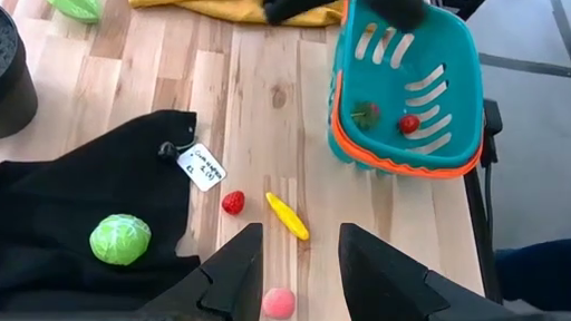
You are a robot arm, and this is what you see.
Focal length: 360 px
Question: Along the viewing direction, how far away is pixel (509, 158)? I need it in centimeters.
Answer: The depth is 163.2 cm.

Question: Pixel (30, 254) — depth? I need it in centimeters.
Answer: Roughly 31.0 cm from the viewpoint.

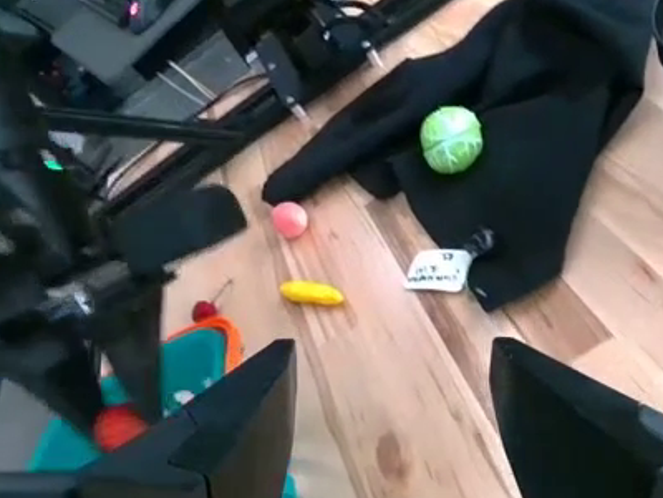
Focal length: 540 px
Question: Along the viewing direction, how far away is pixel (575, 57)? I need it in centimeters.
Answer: The depth is 42.2 cm.

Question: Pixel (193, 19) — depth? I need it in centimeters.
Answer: Roughly 100.1 cm from the viewpoint.

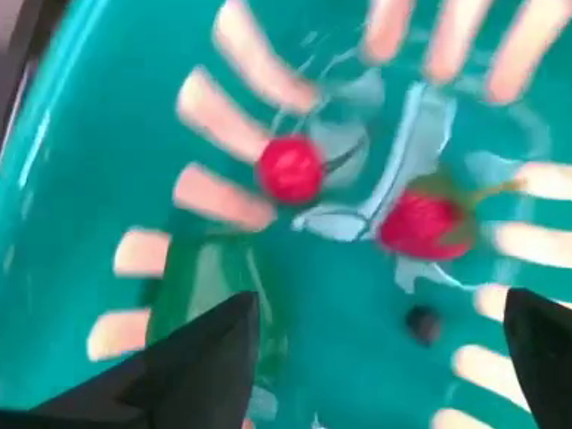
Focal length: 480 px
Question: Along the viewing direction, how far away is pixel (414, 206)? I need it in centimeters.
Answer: The depth is 16.4 cm.

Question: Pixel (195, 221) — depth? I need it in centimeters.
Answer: Roughly 18.4 cm from the viewpoint.

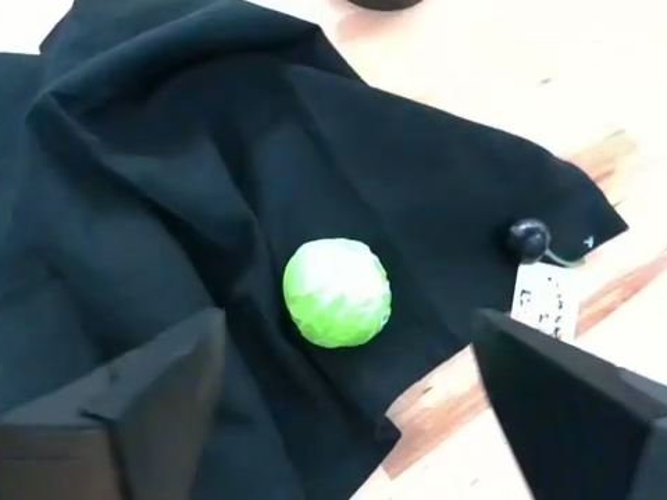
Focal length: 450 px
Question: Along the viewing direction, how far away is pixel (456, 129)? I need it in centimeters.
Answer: The depth is 24.4 cm.

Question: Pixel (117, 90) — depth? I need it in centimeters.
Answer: Roughly 18.2 cm from the viewpoint.

